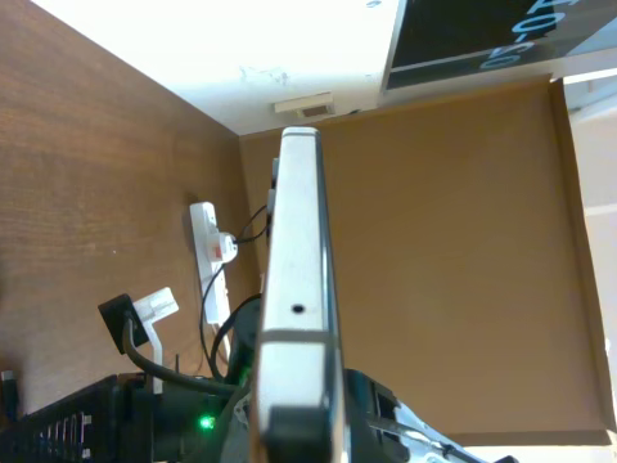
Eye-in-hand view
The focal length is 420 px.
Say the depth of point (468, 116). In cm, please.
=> Roughly 101.7 cm.
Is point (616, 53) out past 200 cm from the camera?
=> nope
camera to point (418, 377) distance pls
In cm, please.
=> I'd estimate 103.3 cm.
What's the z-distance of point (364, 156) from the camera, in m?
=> It's about 1.052 m away.
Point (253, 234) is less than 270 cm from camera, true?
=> yep
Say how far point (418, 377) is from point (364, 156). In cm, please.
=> Just about 56.5 cm.
